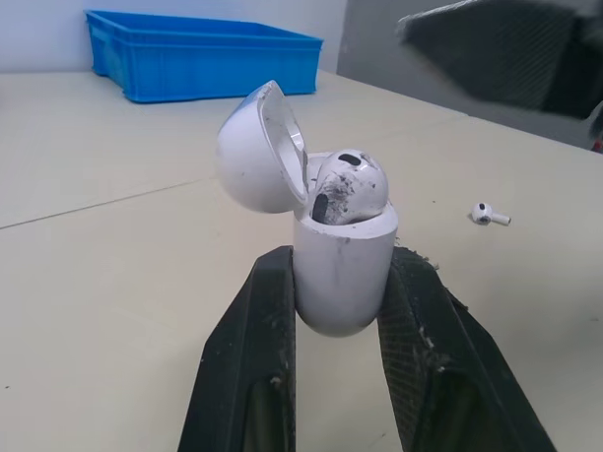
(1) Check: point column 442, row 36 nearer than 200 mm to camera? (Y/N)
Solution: Y.
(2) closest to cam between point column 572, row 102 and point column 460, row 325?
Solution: Point column 460, row 325.
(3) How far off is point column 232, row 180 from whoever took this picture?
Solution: 69 mm.
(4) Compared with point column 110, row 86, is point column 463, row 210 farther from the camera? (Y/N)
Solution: N.
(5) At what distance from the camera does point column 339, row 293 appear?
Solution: 74 mm.
